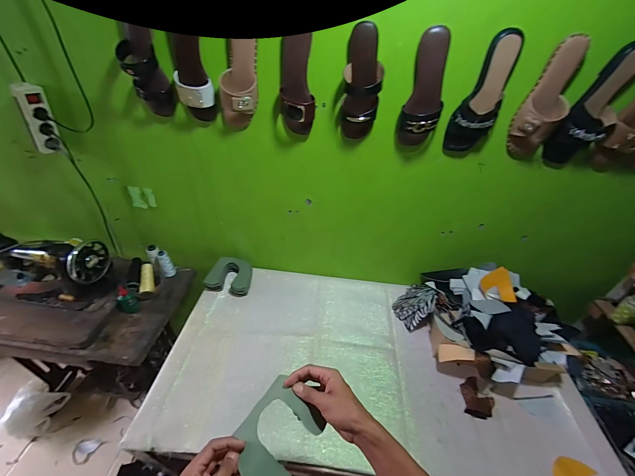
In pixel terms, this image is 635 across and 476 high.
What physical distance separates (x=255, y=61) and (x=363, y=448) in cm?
78.0

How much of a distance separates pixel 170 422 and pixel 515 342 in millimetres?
960

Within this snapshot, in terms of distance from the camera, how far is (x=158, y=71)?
26.25 inches

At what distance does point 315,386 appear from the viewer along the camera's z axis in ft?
1.526

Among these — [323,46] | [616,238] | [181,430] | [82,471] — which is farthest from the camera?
[82,471]

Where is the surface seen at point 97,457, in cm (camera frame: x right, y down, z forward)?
(-97.6, 97.2, 120.5)

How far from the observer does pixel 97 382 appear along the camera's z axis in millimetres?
1422

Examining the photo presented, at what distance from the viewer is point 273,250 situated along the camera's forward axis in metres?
1.053

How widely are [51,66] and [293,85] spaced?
635 mm

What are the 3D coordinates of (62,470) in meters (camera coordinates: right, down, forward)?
(-1.090, 0.997, 1.163)

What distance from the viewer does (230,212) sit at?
972 millimetres

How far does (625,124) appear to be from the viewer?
0.631m

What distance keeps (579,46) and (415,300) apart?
728mm

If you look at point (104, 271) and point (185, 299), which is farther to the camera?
point (185, 299)

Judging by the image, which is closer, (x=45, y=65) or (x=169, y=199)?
(x=45, y=65)

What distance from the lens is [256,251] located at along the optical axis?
1048mm

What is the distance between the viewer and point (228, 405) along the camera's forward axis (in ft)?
2.432

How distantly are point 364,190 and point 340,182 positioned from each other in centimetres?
8.1

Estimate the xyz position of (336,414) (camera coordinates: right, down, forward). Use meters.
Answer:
(0.028, 0.258, 0.399)

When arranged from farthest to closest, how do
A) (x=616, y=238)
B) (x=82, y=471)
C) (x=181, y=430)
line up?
(x=82, y=471) > (x=616, y=238) > (x=181, y=430)

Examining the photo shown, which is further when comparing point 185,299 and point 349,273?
point 185,299

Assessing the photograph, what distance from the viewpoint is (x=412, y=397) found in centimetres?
76.7

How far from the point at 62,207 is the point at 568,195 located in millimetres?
1738
